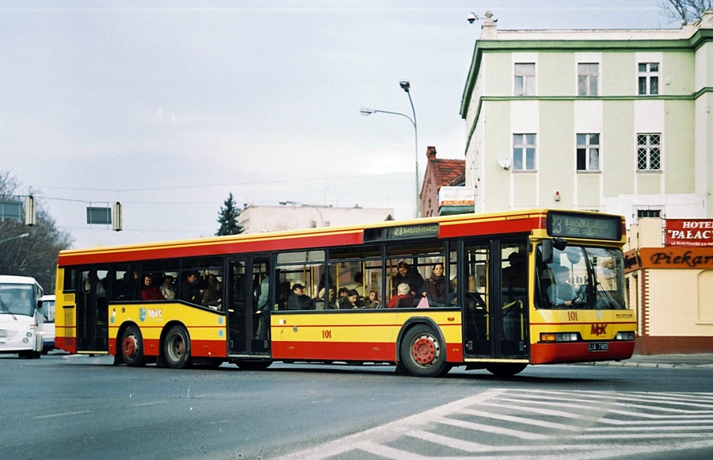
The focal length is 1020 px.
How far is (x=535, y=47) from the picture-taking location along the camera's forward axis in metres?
42.7

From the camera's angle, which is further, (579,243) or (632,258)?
(632,258)

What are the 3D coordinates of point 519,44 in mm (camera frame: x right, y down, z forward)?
(6837, -7801, 42875)

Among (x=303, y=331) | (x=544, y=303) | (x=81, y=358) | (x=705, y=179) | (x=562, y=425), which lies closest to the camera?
(x=562, y=425)

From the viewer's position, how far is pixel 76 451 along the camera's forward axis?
862 cm

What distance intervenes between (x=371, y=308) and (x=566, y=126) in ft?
85.3

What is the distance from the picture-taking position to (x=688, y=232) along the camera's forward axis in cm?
3250

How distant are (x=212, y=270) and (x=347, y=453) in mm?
14306

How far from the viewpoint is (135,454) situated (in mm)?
8406

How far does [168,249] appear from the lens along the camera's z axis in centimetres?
2297

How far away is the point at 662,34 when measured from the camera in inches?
1688

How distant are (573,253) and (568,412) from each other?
6215mm

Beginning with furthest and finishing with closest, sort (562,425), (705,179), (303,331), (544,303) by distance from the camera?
(705,179) → (303,331) → (544,303) → (562,425)

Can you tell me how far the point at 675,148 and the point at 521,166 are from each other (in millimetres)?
6335

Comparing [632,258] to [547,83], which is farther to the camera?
[547,83]

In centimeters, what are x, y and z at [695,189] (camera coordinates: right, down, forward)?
(1392, -164, 4188)

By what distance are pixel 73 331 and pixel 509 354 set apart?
1233cm

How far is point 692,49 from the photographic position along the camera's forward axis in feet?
140

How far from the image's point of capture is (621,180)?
4225 cm

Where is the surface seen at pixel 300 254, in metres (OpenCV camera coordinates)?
(-1.11, 0.49, 20.25)

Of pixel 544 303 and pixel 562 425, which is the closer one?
pixel 562 425

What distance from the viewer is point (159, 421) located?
35.4 feet

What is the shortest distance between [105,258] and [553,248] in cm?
1209
